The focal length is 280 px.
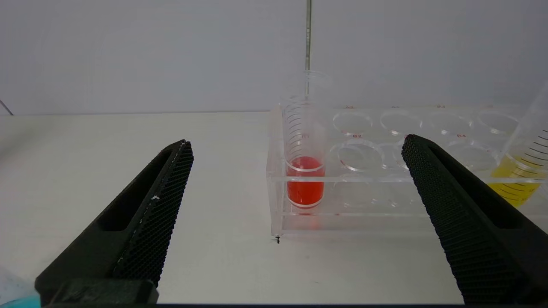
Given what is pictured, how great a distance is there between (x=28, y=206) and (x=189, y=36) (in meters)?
0.226

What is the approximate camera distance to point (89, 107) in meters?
0.363

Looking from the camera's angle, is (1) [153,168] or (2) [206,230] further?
(2) [206,230]

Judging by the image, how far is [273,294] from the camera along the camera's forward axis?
7.56 inches

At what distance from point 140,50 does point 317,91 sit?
0.670 feet

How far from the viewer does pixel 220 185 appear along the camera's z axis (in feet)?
0.879

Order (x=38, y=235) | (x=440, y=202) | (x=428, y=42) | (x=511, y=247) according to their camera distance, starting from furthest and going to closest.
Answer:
(x=428, y=42) > (x=38, y=235) > (x=440, y=202) > (x=511, y=247)

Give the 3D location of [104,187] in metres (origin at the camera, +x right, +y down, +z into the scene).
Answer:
(-0.169, 0.029, 0.273)

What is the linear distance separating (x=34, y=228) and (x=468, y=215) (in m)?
0.316

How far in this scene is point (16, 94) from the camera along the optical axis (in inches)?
13.98

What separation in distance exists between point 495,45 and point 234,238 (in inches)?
12.66

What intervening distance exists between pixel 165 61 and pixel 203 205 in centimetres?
17.5

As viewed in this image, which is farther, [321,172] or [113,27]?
[113,27]

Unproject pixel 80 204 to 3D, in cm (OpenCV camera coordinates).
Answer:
(-18.3, 4.4, 25.9)

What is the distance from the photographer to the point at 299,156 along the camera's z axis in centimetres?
20.9

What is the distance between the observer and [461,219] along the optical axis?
85 millimetres

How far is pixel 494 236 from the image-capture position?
0.237ft

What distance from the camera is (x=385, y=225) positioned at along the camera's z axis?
22.5 centimetres

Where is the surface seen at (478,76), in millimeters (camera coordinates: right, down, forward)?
(226, -91, 308)

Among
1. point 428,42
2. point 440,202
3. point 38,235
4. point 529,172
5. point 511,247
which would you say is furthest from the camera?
point 428,42

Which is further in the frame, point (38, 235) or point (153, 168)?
point (38, 235)

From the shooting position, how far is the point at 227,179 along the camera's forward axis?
27.3cm

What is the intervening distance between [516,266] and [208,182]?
239 mm
